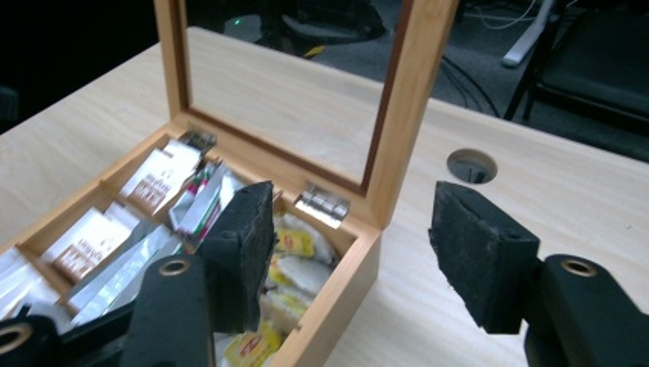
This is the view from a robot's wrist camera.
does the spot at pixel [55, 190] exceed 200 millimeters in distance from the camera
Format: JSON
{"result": true}
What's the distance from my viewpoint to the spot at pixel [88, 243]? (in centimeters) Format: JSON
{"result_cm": 26.2}
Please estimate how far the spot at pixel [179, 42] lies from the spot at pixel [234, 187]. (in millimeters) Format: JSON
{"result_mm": 132}
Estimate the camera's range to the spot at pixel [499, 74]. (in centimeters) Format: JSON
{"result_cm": 145.9}
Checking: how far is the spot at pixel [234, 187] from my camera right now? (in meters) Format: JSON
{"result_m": 0.248}
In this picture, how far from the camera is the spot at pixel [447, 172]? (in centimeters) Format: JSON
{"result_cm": 34.5}
